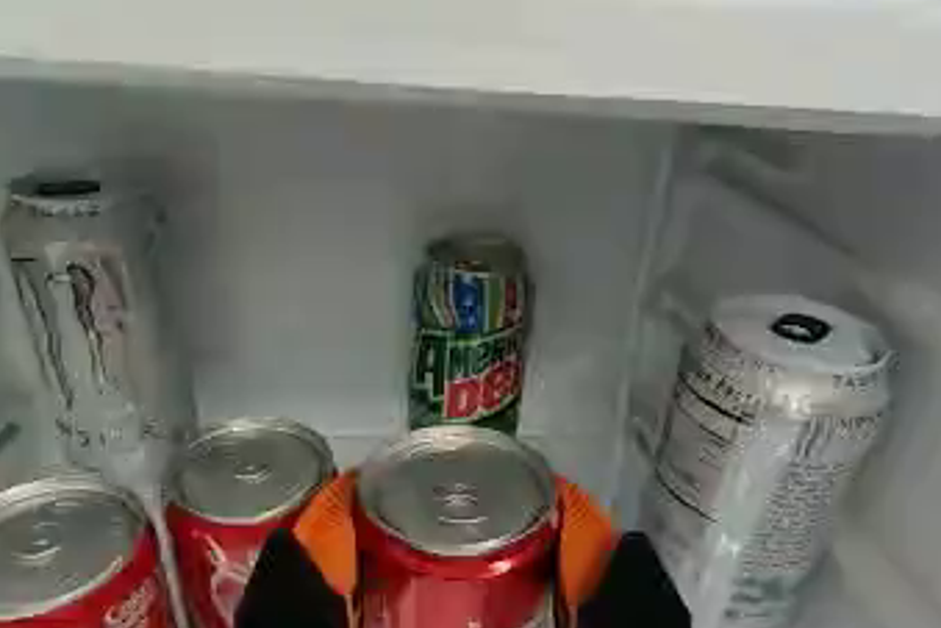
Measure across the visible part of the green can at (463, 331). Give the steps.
True size ~ 6.3 cm
Endpoints: (413, 330), (529, 334)
Apparent size = sqrt((529 - 413)**2 + (334 - 330)**2) = 116 px
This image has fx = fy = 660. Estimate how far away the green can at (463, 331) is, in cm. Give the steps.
Distance from the camera = focal length * true size / apparent size = 660 * 6.3 / 116 = 35.8 cm
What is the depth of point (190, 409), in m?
0.36
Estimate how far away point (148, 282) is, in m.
0.30
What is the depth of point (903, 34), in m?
0.09
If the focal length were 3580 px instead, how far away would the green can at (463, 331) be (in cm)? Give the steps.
Distance from the camera = focal length * true size / apparent size = 3580 * 6.3 / 116 = 194.4 cm
